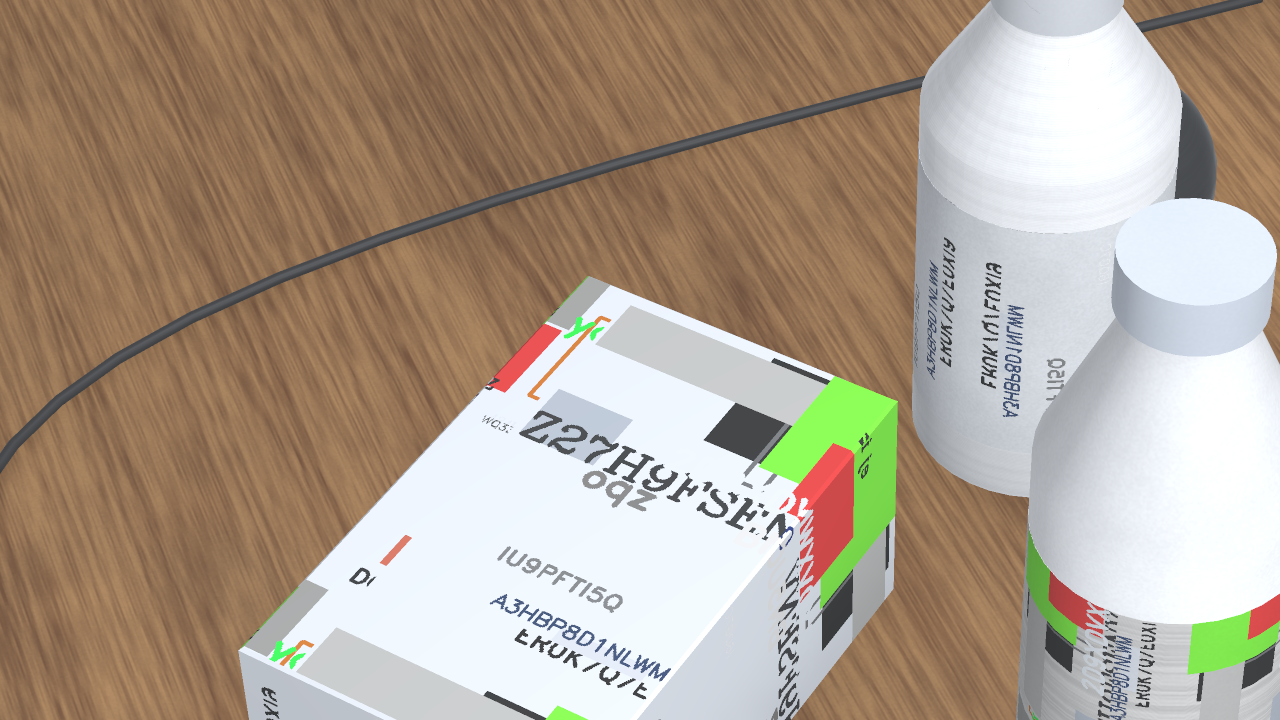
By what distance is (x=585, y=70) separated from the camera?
3.372ft

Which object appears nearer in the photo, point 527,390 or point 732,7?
point 527,390

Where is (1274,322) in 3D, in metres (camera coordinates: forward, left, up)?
(0.947, -0.160, 0.009)

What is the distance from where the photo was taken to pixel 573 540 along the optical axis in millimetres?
812

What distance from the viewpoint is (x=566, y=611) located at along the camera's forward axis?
0.797m

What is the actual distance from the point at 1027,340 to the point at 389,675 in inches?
7.07

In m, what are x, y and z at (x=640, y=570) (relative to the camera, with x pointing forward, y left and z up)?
(0.805, 0.000, -0.045)

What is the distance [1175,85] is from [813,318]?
0.135m

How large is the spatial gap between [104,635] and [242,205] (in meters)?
0.154

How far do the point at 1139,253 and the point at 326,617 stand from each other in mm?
201

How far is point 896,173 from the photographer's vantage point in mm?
993

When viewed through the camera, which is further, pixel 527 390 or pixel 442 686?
pixel 527 390

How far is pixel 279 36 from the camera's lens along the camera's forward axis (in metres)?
1.043

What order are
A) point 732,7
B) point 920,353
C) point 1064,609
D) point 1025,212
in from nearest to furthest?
point 1064,609, point 1025,212, point 920,353, point 732,7

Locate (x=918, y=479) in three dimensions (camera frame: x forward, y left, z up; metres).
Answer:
(0.910, -0.068, -0.029)

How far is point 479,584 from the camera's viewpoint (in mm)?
803

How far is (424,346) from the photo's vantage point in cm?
95.0

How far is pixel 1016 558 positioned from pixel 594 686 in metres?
0.149

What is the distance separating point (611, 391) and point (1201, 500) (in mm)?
175

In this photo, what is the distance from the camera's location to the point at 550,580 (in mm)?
803

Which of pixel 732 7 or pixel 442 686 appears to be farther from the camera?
pixel 732 7

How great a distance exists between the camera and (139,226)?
98.7 centimetres

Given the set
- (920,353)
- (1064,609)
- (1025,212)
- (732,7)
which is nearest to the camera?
(1064,609)
